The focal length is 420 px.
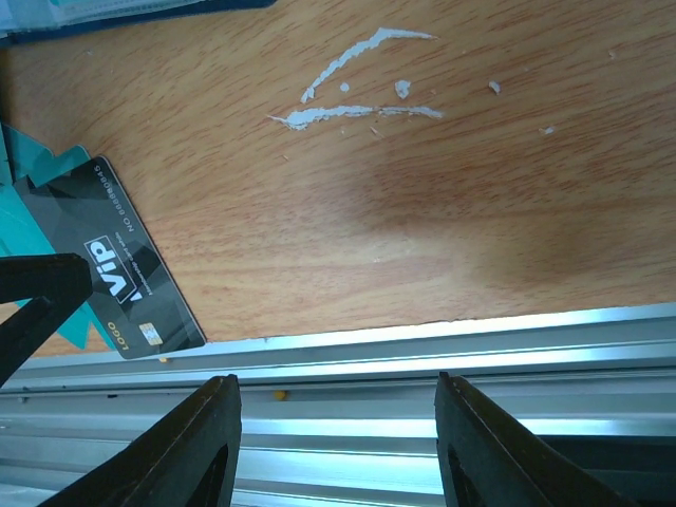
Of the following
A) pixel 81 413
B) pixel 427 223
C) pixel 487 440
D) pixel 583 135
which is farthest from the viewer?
pixel 81 413

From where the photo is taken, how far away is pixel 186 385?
0.726ft

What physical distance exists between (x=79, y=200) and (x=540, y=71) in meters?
0.17

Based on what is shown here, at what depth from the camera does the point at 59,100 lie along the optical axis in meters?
0.15

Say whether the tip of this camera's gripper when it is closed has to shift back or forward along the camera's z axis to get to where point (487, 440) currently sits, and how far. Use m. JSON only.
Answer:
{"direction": "back", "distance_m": 0.027}

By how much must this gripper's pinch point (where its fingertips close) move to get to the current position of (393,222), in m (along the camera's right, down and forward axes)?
(0.017, -0.042, 0.031)

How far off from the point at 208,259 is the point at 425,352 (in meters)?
0.09

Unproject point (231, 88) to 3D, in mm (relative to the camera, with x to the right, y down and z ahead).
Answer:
(-31, -49, 125)

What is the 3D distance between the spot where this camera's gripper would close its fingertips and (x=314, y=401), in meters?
0.09

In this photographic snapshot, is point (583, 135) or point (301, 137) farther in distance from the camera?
point (301, 137)

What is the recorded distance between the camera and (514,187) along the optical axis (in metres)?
0.11

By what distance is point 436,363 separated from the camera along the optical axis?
16.3 cm

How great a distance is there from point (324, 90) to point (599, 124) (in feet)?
0.23

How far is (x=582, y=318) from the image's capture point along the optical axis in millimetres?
139

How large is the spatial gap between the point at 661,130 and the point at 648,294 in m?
0.04

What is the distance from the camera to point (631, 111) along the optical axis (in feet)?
0.31

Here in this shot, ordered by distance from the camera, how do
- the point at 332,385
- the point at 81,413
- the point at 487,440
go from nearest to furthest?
the point at 487,440 < the point at 332,385 < the point at 81,413

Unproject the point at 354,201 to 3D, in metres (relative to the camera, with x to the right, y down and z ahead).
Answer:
(0.006, -0.015, 0.127)

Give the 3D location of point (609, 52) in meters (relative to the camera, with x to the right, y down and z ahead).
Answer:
(0.061, -0.044, 0.092)

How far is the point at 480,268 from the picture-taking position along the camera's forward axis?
0.12 m

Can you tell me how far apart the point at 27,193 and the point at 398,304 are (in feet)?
0.53

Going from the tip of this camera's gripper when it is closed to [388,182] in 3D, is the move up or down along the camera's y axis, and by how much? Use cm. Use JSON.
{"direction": "up", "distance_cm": 5.4}

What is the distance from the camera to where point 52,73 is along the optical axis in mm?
145

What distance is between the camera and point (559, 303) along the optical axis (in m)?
0.12

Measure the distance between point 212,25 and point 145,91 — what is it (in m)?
0.03

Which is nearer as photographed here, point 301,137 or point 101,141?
point 301,137

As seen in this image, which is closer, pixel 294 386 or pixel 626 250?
pixel 626 250
